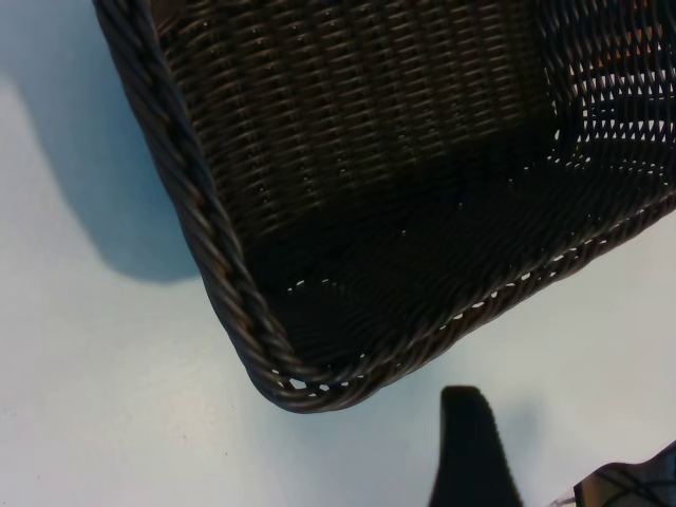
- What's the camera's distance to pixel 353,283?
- roughly 0.285 m
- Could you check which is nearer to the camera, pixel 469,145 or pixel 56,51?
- pixel 56,51
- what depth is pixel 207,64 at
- roughly 0.274 m
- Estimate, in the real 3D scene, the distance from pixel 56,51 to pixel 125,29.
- roughly 0.085 m
